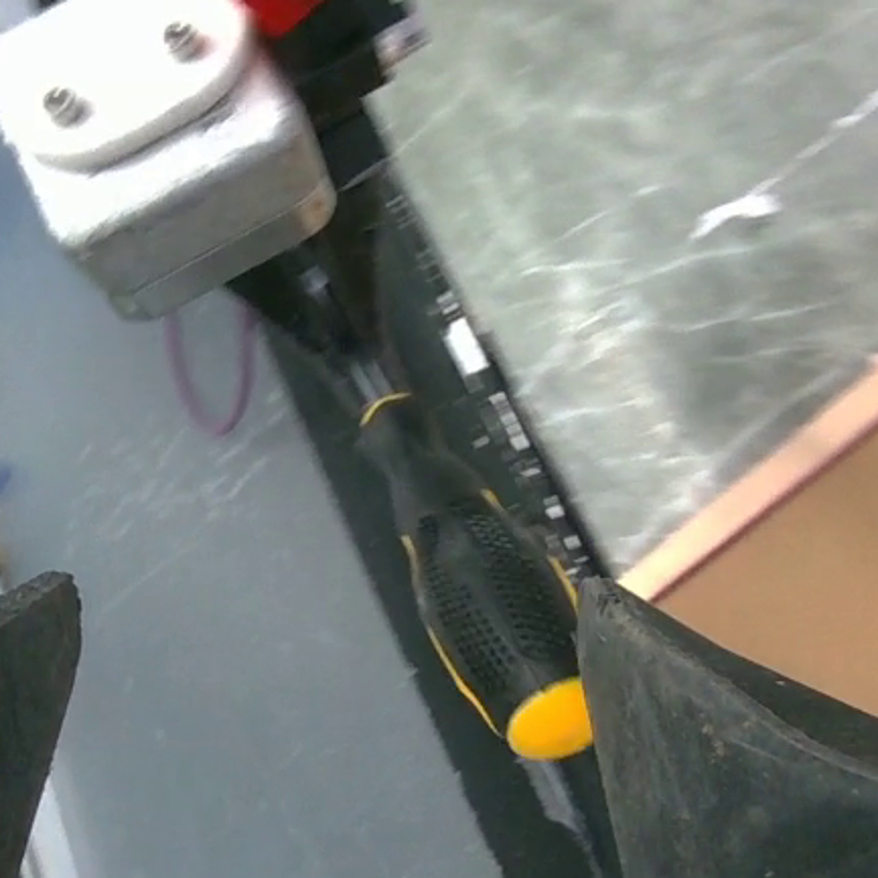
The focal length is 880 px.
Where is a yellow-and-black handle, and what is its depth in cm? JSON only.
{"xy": [495, 593], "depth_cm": 16.8}
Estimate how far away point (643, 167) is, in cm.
38.4
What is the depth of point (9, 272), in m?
0.745
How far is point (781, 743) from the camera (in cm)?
7.9
